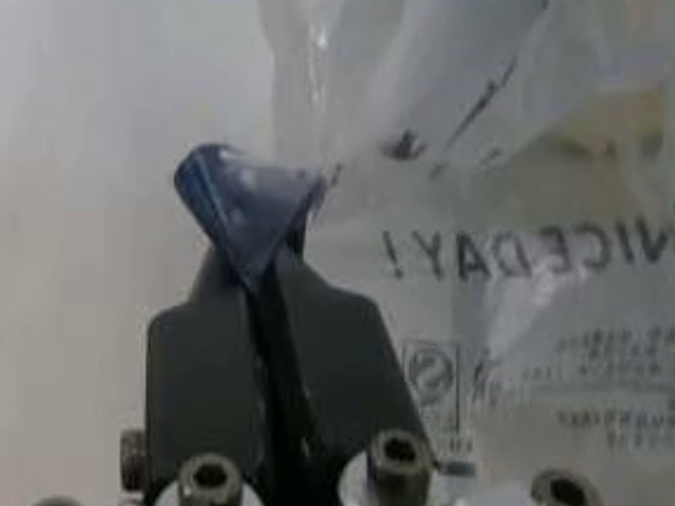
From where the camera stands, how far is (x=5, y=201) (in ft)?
2.287

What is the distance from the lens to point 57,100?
0.642m

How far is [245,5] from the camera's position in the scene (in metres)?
0.545

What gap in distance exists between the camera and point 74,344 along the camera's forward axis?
27.21 inches

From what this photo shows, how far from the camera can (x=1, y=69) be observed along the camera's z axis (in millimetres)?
667

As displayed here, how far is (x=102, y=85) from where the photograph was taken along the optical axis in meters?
0.617

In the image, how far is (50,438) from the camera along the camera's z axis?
2.408ft

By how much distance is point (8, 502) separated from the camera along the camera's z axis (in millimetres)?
789

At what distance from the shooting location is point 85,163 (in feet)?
2.108
